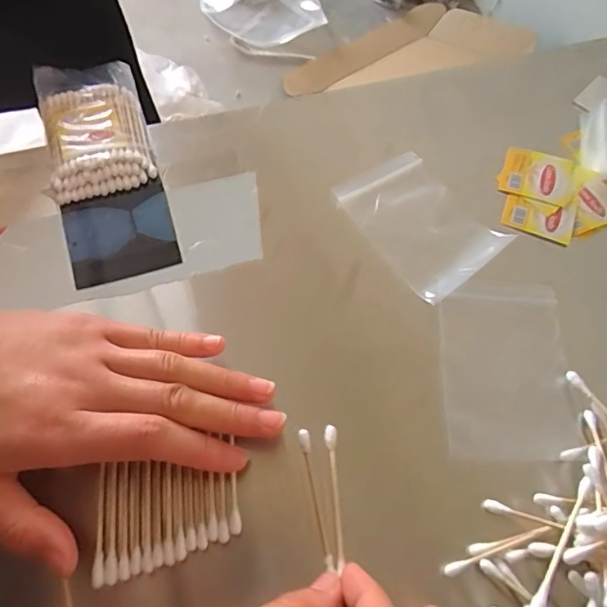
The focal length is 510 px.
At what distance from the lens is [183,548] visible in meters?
0.226

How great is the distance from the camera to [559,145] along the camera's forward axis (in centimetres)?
35.8

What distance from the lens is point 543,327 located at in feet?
0.949

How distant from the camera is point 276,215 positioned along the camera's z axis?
318 mm

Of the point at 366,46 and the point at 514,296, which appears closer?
the point at 514,296

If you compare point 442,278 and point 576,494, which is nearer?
point 576,494

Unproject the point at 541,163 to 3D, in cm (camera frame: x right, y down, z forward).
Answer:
(16.2, -9.5, 34.9)

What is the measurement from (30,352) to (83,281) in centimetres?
6.4

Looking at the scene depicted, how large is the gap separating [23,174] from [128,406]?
0.188 metres

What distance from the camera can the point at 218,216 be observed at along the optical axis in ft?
1.039

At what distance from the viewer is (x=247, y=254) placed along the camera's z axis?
0.997ft

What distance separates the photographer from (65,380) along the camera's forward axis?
0.226 metres

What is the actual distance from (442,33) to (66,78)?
952 mm

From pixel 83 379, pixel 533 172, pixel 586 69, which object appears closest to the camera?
pixel 83 379

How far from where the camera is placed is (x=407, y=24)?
116.6 centimetres

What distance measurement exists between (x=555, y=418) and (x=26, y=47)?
588 mm

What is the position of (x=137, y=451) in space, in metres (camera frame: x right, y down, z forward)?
(-0.071, 0.063, 0.218)

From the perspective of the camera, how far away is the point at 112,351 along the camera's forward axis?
0.793 ft

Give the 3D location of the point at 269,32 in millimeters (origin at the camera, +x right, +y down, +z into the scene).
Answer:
(-74, -592, 1121)

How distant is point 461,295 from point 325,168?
0.409ft

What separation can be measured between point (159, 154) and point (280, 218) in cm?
9.6

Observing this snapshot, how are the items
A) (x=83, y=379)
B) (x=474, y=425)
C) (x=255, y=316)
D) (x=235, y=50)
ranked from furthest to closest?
(x=235, y=50), (x=255, y=316), (x=474, y=425), (x=83, y=379)

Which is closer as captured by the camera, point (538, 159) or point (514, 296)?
point (514, 296)
